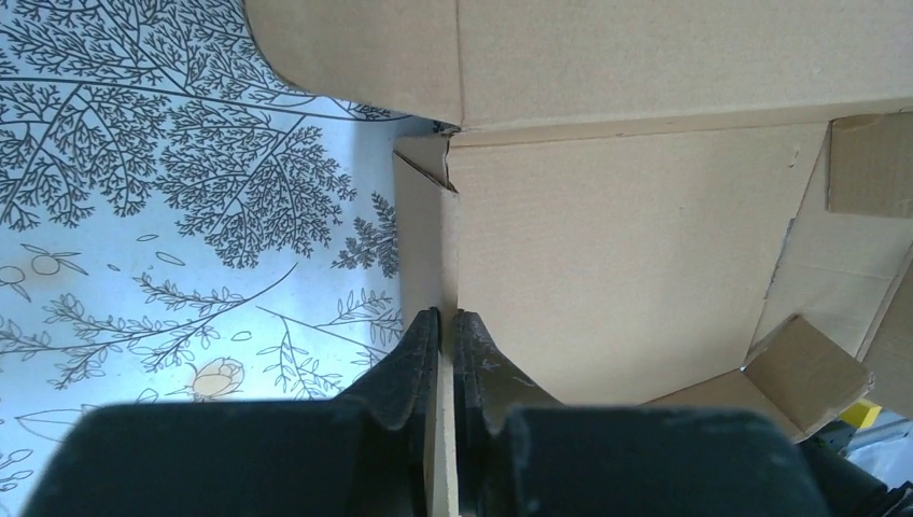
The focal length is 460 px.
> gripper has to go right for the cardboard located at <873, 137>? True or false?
true
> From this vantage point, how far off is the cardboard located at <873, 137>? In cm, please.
25.1
